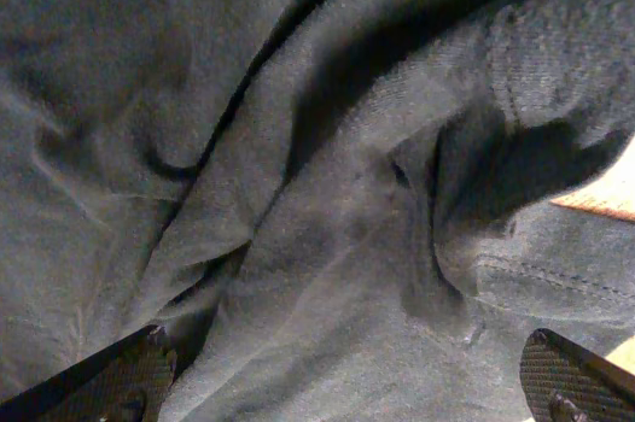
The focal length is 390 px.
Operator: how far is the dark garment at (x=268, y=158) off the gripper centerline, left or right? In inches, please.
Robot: 0.8 in left
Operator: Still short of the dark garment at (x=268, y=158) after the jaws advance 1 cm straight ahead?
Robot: Yes
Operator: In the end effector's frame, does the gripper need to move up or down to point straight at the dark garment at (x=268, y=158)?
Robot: Up
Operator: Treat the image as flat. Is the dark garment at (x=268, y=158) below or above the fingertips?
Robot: Above
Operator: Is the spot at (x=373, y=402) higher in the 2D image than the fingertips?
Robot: No
